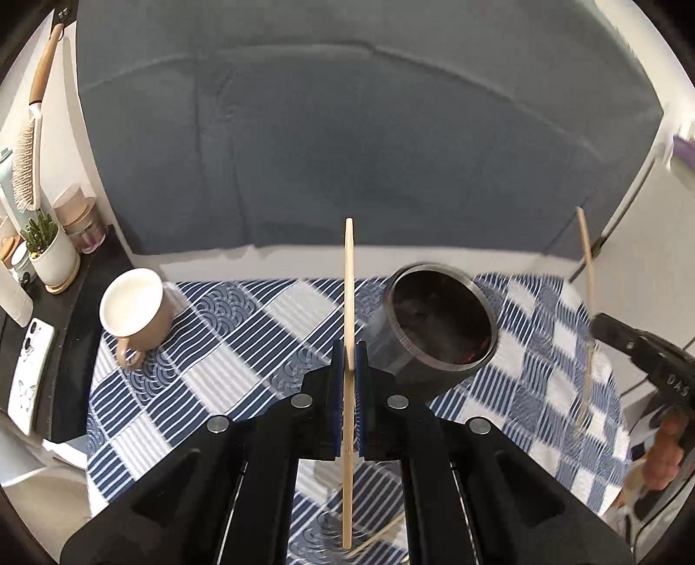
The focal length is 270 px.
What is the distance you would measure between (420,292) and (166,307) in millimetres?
291

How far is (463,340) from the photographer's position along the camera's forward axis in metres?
0.249

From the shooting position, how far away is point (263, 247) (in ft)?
1.385

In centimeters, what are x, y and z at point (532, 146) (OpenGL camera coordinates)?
(31.0, 22.8, -32.1)

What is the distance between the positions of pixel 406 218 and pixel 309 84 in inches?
10.23

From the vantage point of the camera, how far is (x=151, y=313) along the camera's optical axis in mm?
243

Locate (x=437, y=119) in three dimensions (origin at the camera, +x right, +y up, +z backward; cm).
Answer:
(11.8, 21.3, -28.6)

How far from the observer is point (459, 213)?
427 millimetres

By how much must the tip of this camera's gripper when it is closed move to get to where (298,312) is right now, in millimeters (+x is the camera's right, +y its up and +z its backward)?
(-66, -5, -232)

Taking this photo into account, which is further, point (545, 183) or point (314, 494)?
point (545, 183)

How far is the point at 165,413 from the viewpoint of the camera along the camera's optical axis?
234mm

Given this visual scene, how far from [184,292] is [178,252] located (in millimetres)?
93

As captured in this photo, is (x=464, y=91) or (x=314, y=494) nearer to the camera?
(x=314, y=494)

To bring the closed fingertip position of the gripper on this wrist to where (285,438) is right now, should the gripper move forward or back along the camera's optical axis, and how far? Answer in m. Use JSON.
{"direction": "back", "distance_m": 0.070}

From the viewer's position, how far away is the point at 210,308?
0.336 meters

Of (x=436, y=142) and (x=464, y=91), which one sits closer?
(x=464, y=91)

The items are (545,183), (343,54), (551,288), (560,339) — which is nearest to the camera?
(343,54)

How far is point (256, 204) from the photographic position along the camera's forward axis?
35.3 centimetres

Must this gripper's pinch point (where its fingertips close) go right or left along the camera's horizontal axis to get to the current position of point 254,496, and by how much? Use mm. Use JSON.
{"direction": "left", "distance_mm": 20}

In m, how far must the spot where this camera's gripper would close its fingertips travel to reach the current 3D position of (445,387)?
0.124

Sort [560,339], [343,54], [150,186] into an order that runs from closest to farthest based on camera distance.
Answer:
1. [343,54]
2. [150,186]
3. [560,339]

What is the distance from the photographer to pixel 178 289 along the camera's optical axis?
342 millimetres

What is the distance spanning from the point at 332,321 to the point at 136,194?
13.79 inches

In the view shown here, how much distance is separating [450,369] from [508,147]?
0.359m

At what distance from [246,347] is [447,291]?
0.246 meters

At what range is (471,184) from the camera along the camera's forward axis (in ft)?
1.236

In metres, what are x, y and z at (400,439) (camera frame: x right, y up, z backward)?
(0.015, -0.044, -0.065)
